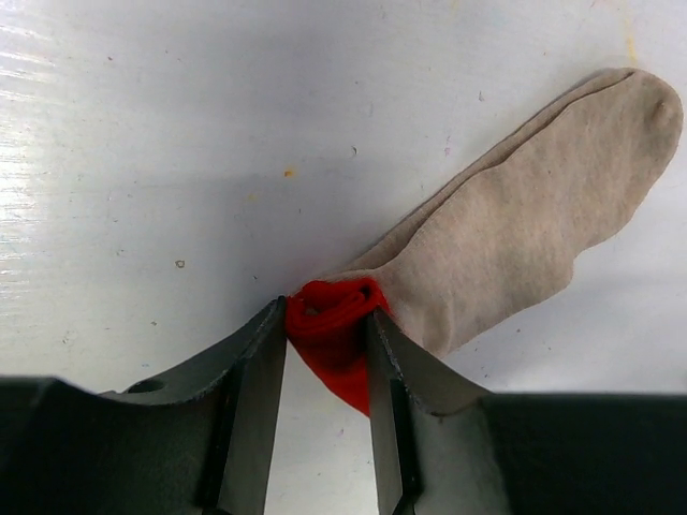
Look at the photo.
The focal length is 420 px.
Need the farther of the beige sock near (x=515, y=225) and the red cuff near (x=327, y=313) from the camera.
beige sock

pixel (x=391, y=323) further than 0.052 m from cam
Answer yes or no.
Yes

